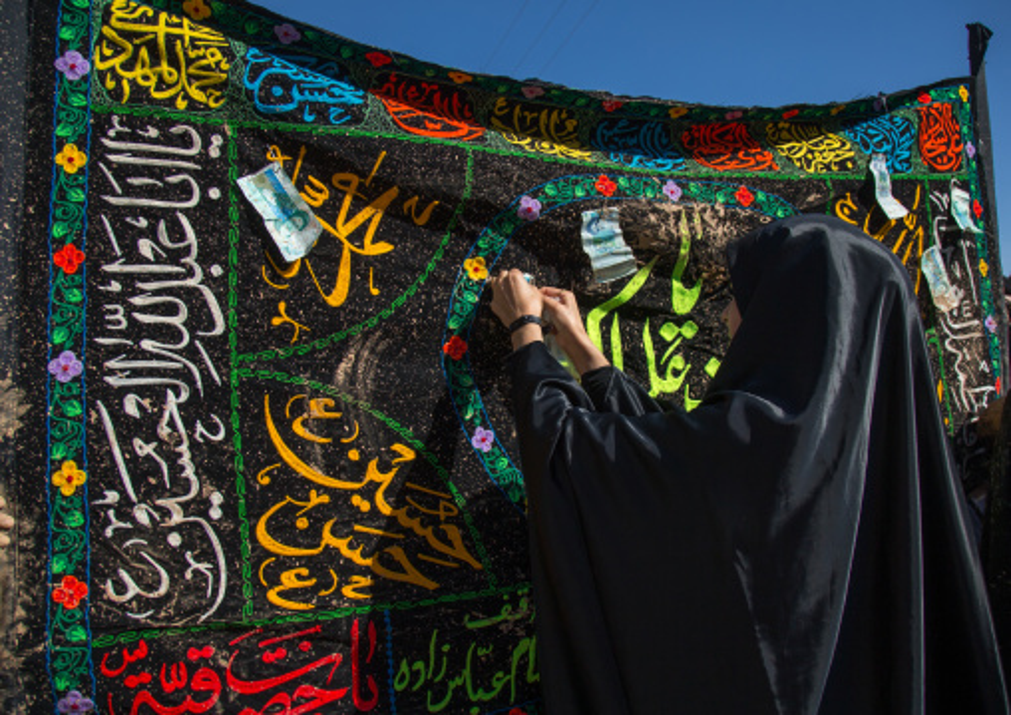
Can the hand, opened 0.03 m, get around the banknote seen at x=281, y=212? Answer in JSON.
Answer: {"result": false}
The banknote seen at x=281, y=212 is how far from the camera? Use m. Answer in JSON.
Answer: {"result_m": 1.65}
